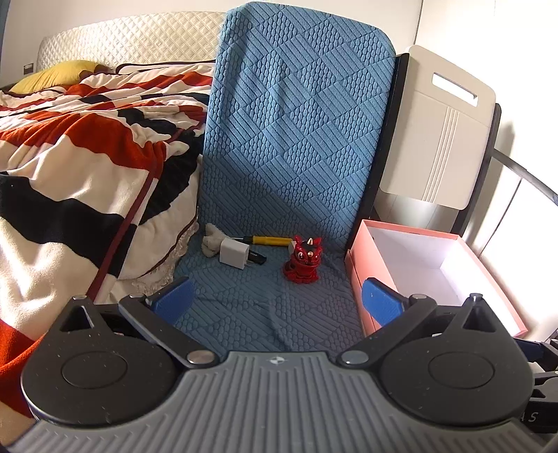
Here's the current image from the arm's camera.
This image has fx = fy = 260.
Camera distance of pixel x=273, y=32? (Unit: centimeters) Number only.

41.3

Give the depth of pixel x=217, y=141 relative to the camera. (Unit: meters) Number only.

0.507

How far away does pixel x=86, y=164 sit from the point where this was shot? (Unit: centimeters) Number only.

32.2

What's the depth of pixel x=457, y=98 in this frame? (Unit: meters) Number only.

0.445

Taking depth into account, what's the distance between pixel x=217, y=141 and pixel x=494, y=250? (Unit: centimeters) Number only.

79.4

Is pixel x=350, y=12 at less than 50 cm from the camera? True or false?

false

